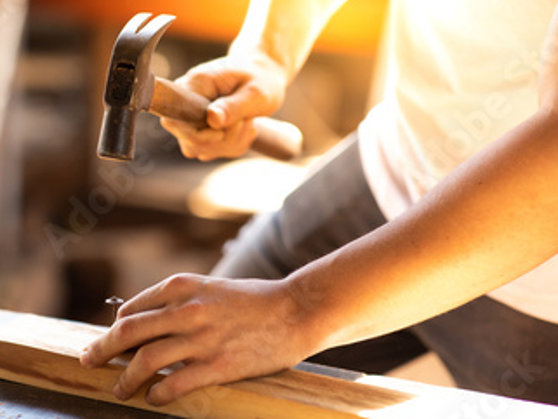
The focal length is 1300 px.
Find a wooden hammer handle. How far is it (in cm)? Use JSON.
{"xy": [199, 110], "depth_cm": 125.9}
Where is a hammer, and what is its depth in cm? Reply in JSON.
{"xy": [166, 98], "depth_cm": 119.2}
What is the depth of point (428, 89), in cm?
124.7
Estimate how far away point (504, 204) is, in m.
0.96
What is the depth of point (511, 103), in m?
1.16
